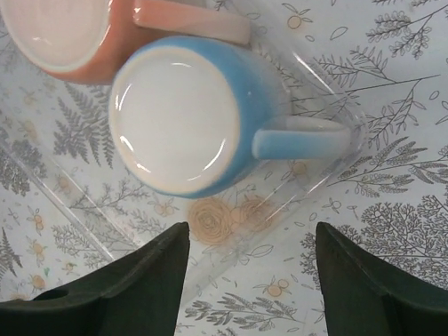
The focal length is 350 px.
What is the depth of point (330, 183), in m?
0.247
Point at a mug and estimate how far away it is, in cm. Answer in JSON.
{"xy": [77, 20], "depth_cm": 17.1}
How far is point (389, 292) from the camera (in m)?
0.075
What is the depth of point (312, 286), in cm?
27.5
